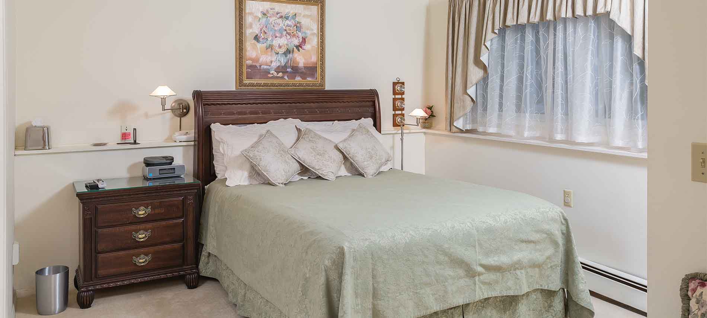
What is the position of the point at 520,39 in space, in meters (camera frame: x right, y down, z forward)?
(1.27, -0.91, 4.11)

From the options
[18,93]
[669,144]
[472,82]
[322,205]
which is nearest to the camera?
[669,144]

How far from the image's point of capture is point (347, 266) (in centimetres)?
225

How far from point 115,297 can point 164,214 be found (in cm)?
61

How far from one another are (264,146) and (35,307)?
5.64 ft

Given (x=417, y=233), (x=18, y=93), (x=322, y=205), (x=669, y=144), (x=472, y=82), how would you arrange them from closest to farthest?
(x=669, y=144), (x=417, y=233), (x=322, y=205), (x=18, y=93), (x=472, y=82)

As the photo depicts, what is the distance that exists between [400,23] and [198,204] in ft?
8.24

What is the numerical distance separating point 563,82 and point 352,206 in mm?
1866

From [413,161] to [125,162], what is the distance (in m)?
2.53

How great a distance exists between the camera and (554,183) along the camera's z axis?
386 cm

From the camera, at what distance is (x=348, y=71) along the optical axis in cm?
475

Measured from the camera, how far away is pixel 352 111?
463 centimetres

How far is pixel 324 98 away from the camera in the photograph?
4.50m

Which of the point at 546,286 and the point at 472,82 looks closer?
the point at 546,286

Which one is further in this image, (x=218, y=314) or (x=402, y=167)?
(x=402, y=167)

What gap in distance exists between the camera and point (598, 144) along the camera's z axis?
3.55 m

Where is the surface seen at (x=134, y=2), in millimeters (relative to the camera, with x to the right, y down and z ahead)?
(-1553, -1111, 3826)

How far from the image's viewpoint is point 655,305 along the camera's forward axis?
1.63 meters

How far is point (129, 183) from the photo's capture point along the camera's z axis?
3545 mm

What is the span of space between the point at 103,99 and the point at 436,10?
2982mm

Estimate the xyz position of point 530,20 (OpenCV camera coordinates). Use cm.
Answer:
(127, -99, 387)

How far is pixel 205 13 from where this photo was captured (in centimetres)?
409

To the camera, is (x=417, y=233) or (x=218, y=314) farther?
(x=218, y=314)
